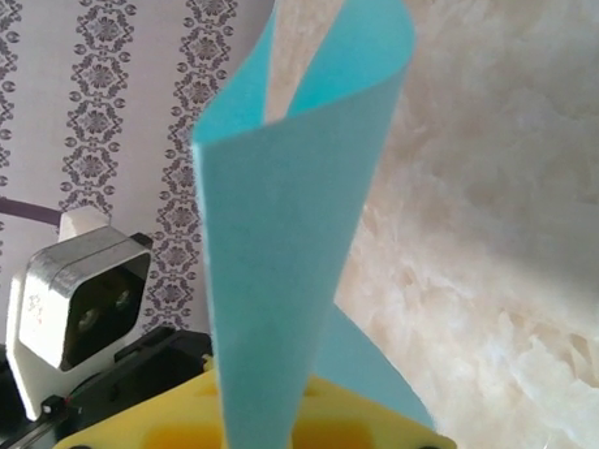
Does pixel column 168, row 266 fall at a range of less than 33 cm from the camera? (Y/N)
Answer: N
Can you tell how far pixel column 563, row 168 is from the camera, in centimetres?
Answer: 27.3 cm
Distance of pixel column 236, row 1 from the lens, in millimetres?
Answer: 678 mm
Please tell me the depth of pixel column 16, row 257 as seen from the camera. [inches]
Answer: 25.5 in
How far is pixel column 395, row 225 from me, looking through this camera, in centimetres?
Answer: 39.7 cm
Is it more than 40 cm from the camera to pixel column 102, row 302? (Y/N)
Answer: N
